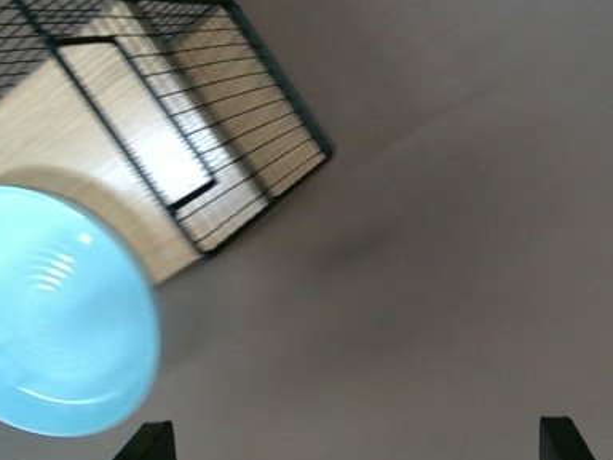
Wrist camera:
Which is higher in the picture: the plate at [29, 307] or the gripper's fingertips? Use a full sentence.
In the picture, the plate at [29, 307] appears higher than the gripper's fingertips.

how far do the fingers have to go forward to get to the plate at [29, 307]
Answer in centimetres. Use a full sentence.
The approach depth from the fingertips to the plate at [29, 307] is about 25.7 centimetres.

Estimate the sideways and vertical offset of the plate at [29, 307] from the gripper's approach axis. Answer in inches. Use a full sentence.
To center the plate at [29, 307] on the tool axis, the gripper moves 9.5 inches to the left and 1.6 inches down.

